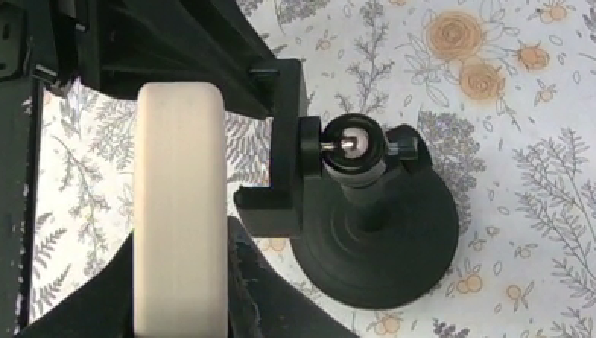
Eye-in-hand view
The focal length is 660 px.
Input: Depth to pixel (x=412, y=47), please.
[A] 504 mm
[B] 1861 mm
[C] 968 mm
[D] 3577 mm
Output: A
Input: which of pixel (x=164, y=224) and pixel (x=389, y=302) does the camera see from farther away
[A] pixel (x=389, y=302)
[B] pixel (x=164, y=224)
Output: A
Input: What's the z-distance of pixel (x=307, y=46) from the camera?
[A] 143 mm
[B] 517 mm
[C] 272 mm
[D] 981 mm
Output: B
